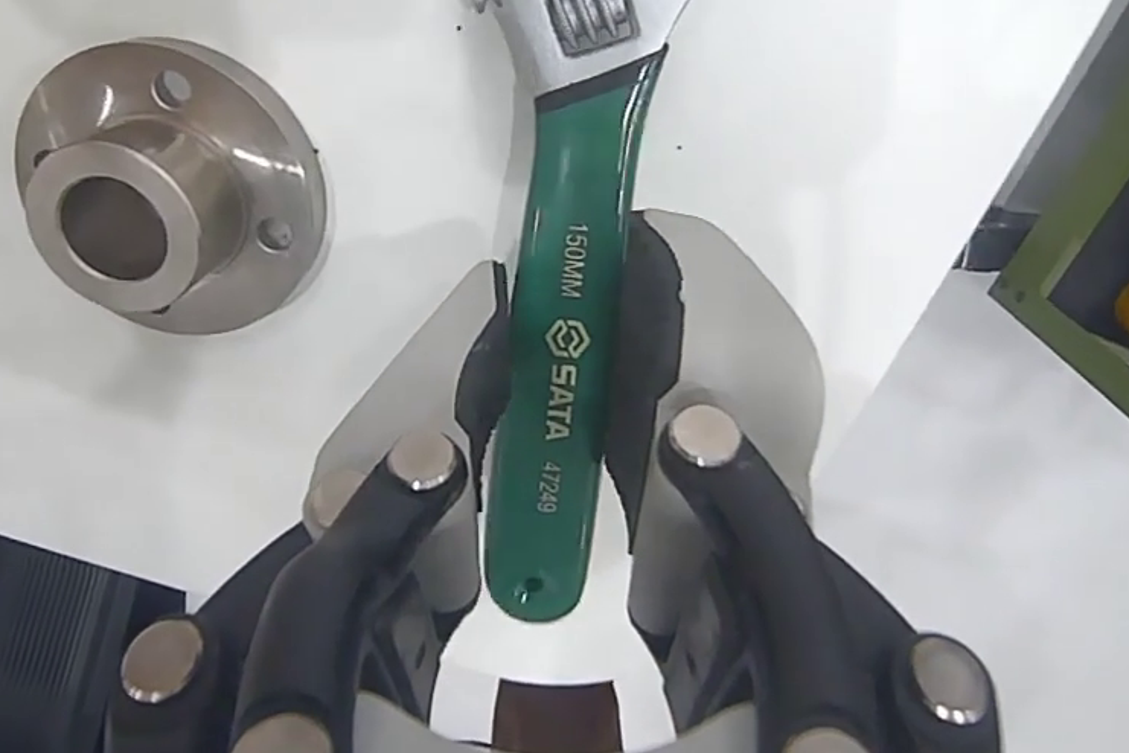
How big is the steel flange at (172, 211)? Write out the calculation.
True span: about 5.5 cm
Opposite edges: (160, 40), (182, 332)
Span in pixels = sqrt((182 - 160)^2 + (332 - 40)^2) = 293 px
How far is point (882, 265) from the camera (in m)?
0.14
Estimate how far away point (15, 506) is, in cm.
18.1
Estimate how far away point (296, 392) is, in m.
0.16
